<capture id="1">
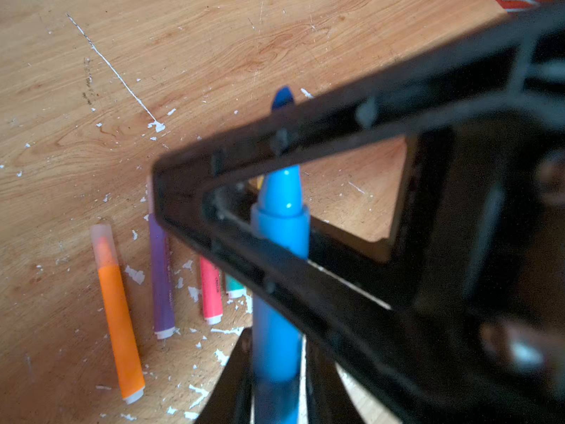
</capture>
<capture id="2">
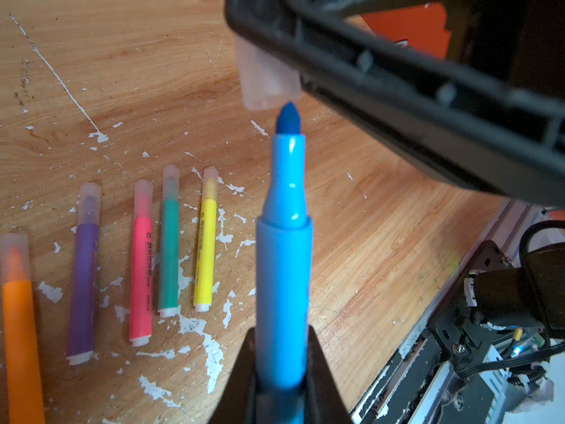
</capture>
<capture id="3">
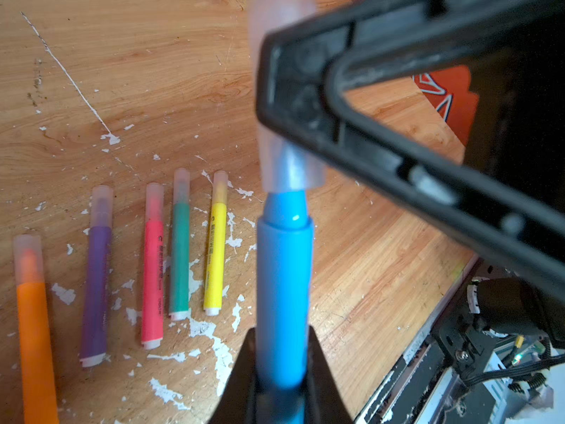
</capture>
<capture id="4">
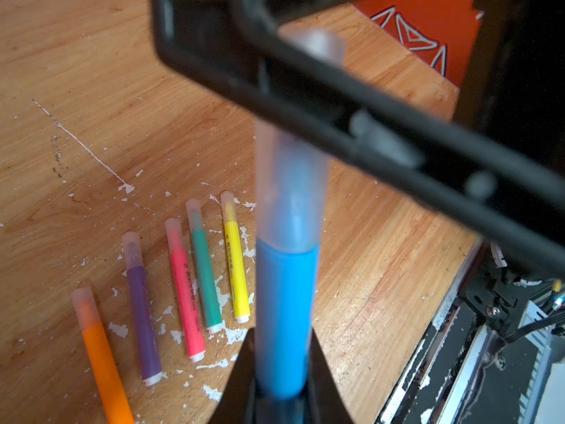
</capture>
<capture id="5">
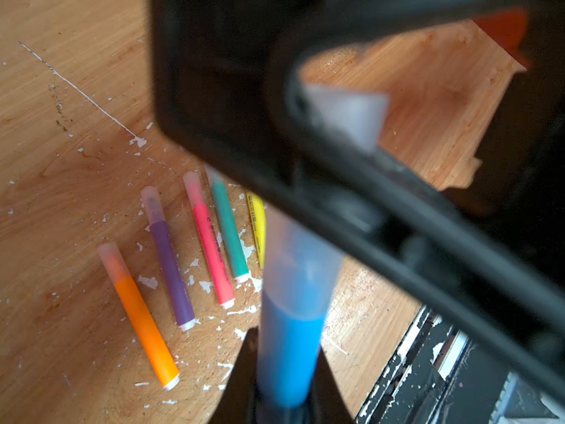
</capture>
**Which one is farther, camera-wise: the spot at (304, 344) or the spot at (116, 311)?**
The more distant is the spot at (116, 311).

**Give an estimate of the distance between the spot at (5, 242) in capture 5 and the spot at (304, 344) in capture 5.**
Straight line: 29.9 cm.

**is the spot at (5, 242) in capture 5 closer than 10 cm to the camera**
No.

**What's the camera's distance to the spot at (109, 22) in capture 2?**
Somewhere near 28.4 cm.

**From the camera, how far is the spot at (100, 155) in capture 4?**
The spot at (100, 155) in capture 4 sits about 27.8 cm away.

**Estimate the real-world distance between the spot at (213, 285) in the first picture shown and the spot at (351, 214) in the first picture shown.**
approx 15.2 cm

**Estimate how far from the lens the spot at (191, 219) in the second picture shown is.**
Roughly 24.1 cm.

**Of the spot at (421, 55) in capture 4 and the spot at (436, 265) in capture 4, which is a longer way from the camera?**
The spot at (421, 55) in capture 4 is deeper.

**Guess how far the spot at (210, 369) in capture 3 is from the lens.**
The camera is 20.6 cm from the spot at (210, 369) in capture 3.

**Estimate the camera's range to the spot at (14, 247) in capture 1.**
Depth: 19.9 cm.

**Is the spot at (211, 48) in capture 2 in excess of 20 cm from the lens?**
Yes.

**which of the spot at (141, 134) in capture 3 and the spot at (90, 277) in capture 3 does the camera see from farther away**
The more distant is the spot at (141, 134) in capture 3.

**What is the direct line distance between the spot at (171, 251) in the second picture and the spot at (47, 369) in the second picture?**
About 11.0 cm apart.

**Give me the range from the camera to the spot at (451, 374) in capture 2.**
I'd estimate 28.7 cm.

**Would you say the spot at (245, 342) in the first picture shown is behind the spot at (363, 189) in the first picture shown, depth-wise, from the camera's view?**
No.

